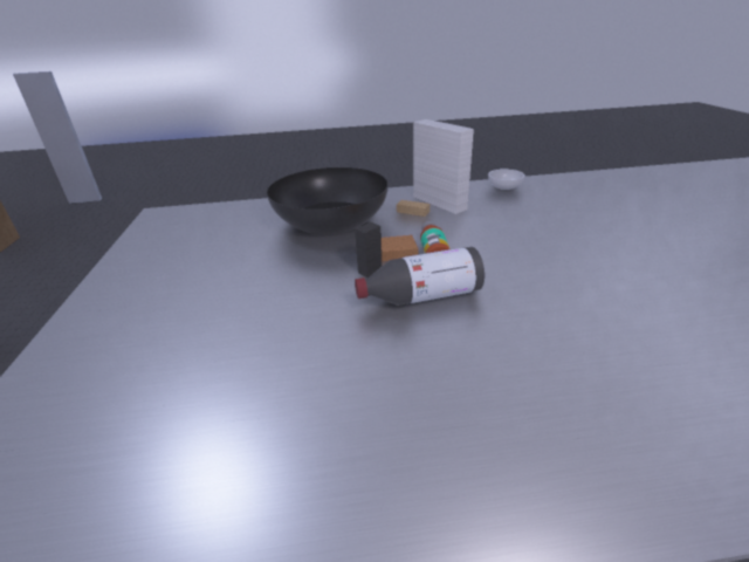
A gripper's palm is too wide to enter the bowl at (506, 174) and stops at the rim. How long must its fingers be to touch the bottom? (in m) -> 0.029
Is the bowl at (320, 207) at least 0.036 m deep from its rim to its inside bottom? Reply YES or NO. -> YES
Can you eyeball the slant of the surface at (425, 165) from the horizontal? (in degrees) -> 90
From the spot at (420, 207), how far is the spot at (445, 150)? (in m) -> 0.125
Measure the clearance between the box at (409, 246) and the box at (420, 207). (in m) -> 0.129
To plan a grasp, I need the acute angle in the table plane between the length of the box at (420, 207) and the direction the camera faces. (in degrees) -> 62
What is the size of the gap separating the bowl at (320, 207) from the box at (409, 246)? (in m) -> 0.054
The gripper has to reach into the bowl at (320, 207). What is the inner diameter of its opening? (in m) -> 0.246
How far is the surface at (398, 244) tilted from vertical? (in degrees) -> 89
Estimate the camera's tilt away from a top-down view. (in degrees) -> 58
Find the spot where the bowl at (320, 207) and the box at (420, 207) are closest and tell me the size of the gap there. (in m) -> 0.036
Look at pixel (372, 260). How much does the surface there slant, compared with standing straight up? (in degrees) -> 0
